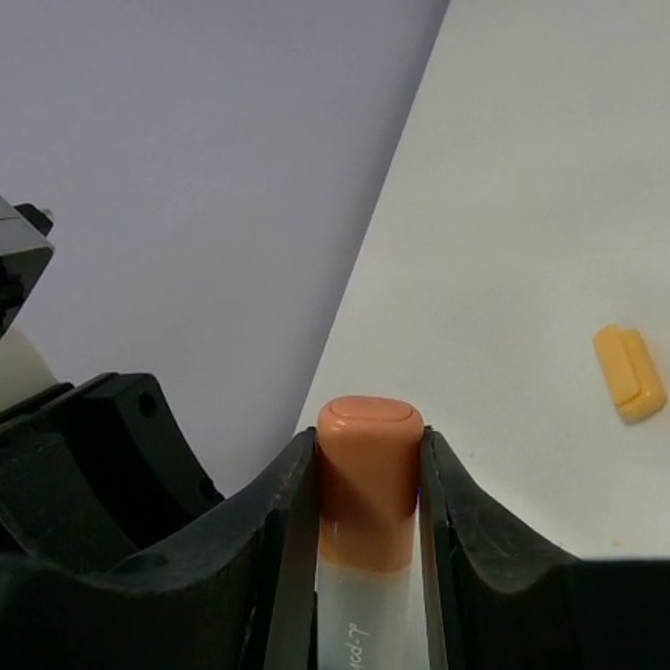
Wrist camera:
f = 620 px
<question>5 cm of clearance, enough for the small yellow eraser?
Options: Yes | No</question>
<answer>Yes</answer>
<question>So how long's the small yellow eraser?
Options: 5 cm | 9 cm | 18 cm</question>
<answer>5 cm</answer>
<question>Depth of the small yellow eraser from the viewer?
Options: 43 cm | 28 cm</question>
<answer>28 cm</answer>
<question>How far does the orange cap lie from the point of view of this shot?
Options: 61 cm | 28 cm | 13 cm | 6 cm</question>
<answer>13 cm</answer>
<question>How far apart are the orange cap at (366, 447) and the small yellow eraser at (627, 371) in real space, point to point?
Options: 34 cm | 10 cm | 18 cm | 64 cm</question>
<answer>18 cm</answer>
